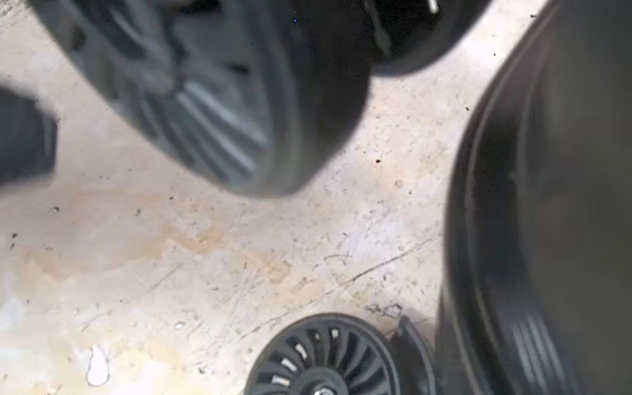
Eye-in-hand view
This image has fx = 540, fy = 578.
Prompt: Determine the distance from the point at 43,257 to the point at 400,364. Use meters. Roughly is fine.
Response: approx. 0.19 m

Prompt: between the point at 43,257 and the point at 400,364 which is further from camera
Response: the point at 43,257

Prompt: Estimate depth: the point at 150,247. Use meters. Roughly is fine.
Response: approx. 0.27 m

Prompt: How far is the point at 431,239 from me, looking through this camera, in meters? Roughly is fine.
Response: approx. 0.24 m

